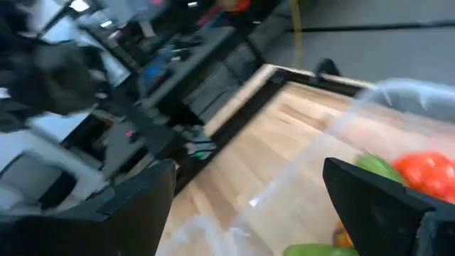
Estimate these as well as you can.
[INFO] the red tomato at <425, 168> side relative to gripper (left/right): right
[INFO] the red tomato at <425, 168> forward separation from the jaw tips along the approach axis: 0.12 metres
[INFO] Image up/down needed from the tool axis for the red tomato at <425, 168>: down
